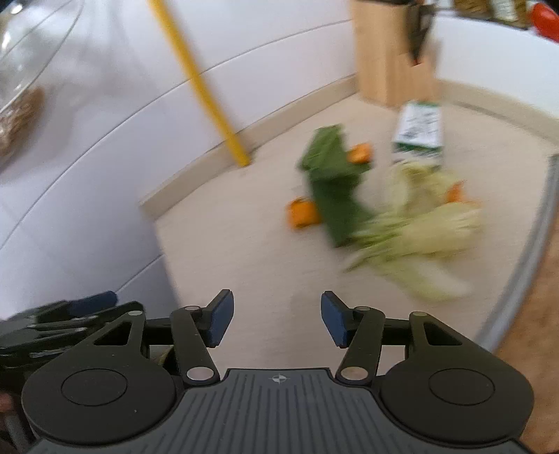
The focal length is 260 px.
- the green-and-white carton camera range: 296 mm
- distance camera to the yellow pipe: 350 mm
